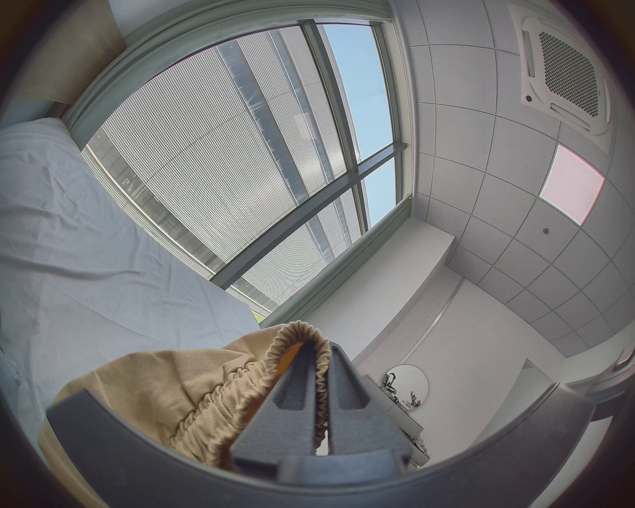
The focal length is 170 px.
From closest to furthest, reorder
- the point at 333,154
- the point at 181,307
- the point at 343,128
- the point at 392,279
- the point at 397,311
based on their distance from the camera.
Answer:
1. the point at 181,307
2. the point at 343,128
3. the point at 333,154
4. the point at 397,311
5. the point at 392,279

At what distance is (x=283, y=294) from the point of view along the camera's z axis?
1.847 metres

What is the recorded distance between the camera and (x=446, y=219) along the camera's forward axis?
2069 millimetres

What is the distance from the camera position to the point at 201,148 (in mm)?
818

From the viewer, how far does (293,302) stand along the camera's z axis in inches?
71.42

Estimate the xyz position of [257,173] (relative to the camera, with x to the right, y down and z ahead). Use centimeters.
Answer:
(-43.4, -59.6, 114.8)

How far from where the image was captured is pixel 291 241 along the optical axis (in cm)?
157.3

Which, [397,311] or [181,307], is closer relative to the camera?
[181,307]

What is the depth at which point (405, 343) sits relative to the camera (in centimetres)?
218.4

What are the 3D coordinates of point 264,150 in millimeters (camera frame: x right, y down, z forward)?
(-375, -741, 1087)

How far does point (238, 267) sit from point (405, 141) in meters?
2.421

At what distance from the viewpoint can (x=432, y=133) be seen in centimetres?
143.4

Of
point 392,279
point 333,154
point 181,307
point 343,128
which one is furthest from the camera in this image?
point 392,279

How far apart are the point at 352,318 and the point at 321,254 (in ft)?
2.800

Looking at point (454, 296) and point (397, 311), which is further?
point (454, 296)

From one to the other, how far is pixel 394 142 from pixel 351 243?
146.7cm

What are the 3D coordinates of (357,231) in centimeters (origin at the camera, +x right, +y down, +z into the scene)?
(52.7, -29.7, 219.3)

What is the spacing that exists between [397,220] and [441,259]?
88.4 centimetres

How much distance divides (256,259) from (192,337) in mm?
839

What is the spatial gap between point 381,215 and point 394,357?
2095 mm

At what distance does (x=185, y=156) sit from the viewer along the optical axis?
781 millimetres

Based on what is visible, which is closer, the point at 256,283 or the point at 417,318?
the point at 256,283

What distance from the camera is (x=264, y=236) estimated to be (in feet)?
4.715
